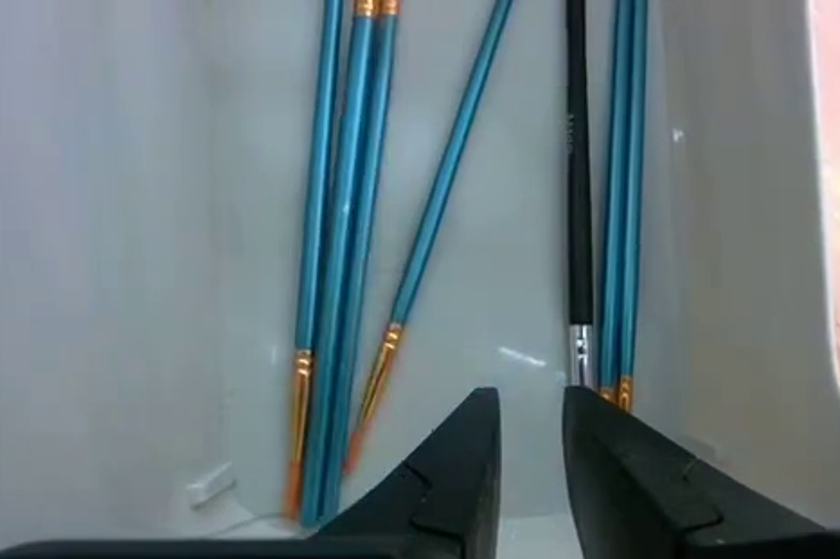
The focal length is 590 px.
Along the approach axis only, how far from the fingertips to the thin blue brush at pixel <330, 333>?
a: 4.8cm b: 10.0cm c: 2.3cm d: 21.2cm
-> a
In order to align with the thin blue brush at pixel <330, 333>, should the arm translate left or right?
a: right b: left
-> b
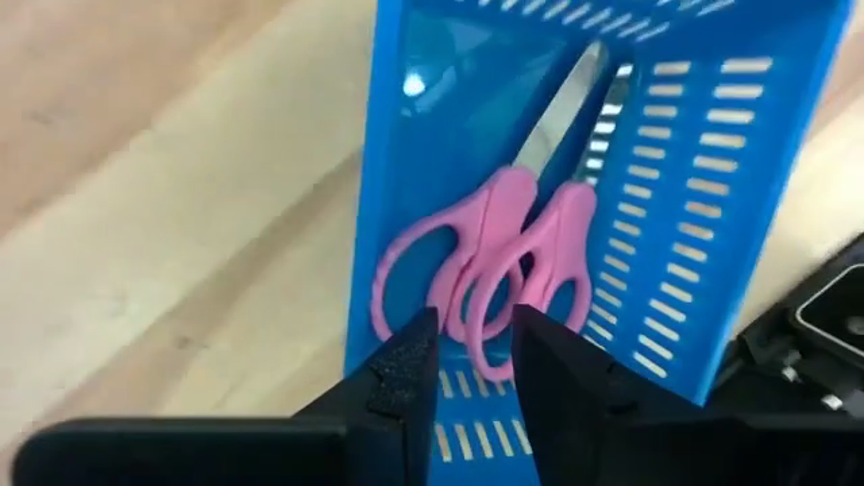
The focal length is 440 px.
Along the approach axis only, how far from the fingertips to the pink scissors at pixel <488, 216>?
a: 2.4cm b: 4.8cm c: 9.4cm d: 18.6cm
-> b
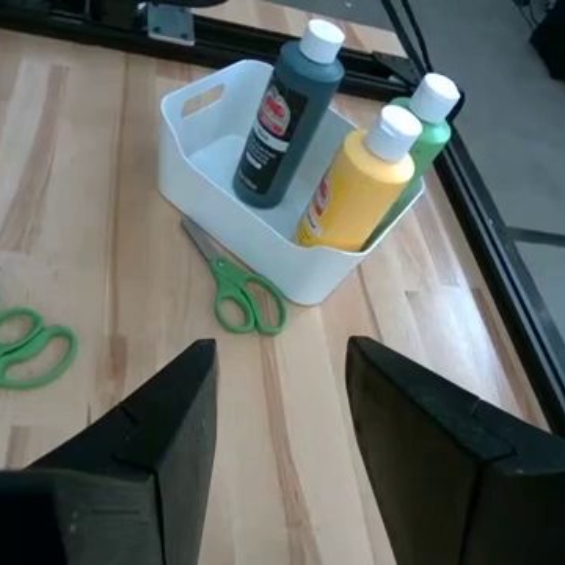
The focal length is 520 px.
Along the approach axis only, how far from the fingertips to the dark grey bottle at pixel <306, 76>?
a: 16.9cm b: 9.9cm c: 5.8cm d: 28.9cm
-> d
